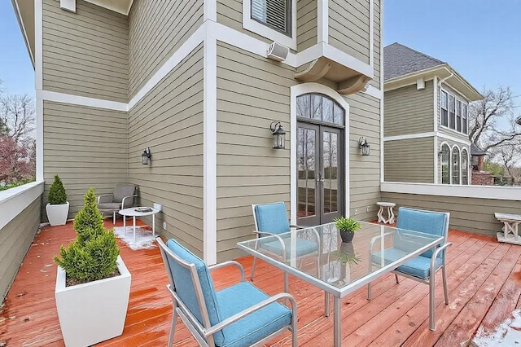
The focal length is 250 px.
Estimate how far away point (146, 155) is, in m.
5.33
